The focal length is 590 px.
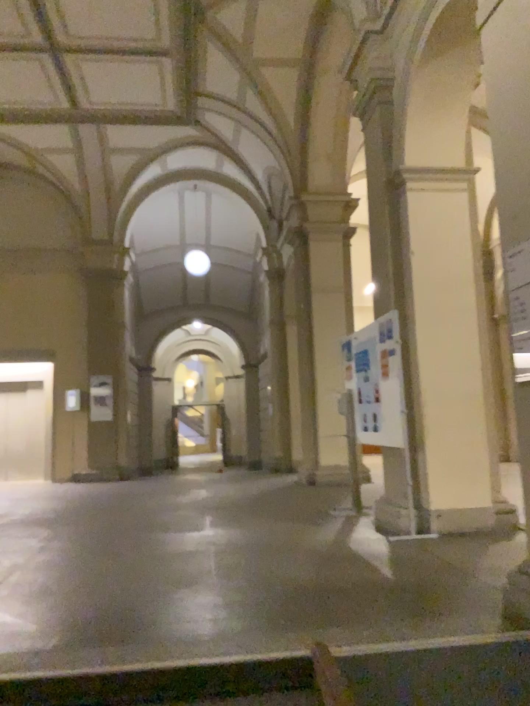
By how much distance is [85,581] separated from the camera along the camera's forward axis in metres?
3.79

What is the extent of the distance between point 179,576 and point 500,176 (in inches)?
121

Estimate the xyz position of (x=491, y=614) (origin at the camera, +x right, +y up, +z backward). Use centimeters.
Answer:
(111, -132, -289)

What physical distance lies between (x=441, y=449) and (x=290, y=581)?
195 cm

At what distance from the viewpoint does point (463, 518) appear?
16.0ft

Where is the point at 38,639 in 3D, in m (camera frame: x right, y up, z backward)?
(-1.09, -1.43, -2.86)

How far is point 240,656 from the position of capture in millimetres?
2545

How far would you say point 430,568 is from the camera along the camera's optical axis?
380 cm

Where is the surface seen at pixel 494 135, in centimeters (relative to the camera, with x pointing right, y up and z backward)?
(119, 109, -305)

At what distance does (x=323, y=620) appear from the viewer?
2.90m

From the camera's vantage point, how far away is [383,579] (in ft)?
11.8

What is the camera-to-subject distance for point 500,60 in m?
2.96

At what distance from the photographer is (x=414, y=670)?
7.70ft

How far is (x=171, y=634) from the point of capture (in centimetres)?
283
